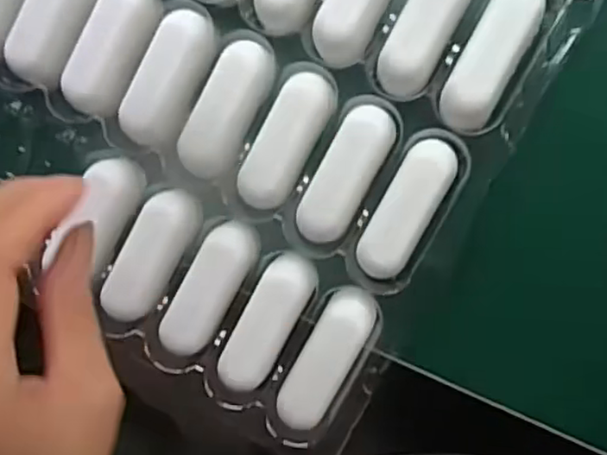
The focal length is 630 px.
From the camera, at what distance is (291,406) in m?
0.277

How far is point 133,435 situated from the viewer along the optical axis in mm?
857

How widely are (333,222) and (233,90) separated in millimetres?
72

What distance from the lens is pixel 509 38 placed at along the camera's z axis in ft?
0.821

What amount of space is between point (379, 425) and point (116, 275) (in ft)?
0.662

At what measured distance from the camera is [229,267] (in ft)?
0.902

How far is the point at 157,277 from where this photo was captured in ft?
0.928

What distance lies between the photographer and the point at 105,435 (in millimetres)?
216

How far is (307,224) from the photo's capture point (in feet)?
0.890

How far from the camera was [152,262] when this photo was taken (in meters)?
0.280

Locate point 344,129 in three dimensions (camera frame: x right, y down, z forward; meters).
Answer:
(0.017, -0.042, 0.267)

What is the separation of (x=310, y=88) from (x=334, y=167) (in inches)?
1.41

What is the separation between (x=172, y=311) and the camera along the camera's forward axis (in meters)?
0.280

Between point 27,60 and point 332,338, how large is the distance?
18.4 cm

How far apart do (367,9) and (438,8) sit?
1.21 inches

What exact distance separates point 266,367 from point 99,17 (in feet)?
0.561

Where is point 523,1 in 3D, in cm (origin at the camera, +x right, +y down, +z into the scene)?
(8.7, -9.1, 24.8)

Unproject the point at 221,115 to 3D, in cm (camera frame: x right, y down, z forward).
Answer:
(-3.6, -4.9, 27.4)
